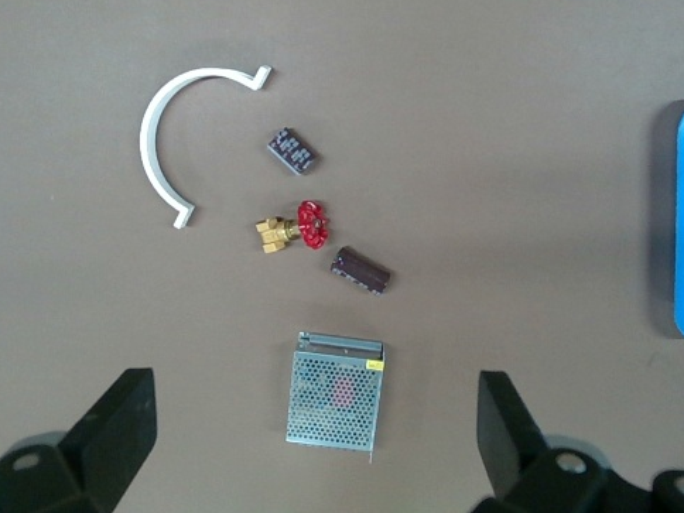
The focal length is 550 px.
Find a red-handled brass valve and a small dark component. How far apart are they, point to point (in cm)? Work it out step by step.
Red-handled brass valve: at (279, 231), depth ≈ 59.0 cm
Small dark component: at (351, 264), depth ≈ 59.5 cm
Offset across the image ≈ 8.6 cm
Depth offset = 59.5 - 59.0 = 0.5 cm
Total distance = √(offset across the image² + depth offset²) = √(8.6² + 0.5²) = 8.6 cm
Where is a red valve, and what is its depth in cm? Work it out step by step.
Position in the image: (313, 222)
Opposite edges: (312, 202), (312, 248)
Apparent size = 248 - 202 = 46 px
Physical size ≈ 4.8 cm
Distance = focal length × physical size / apparent size = 550 × 4.8 / 46 = 57.4 cm
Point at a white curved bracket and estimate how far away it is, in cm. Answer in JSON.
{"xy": [153, 113], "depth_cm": 58.2}
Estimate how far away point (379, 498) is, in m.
0.657
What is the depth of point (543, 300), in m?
0.613
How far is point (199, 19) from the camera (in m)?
0.583
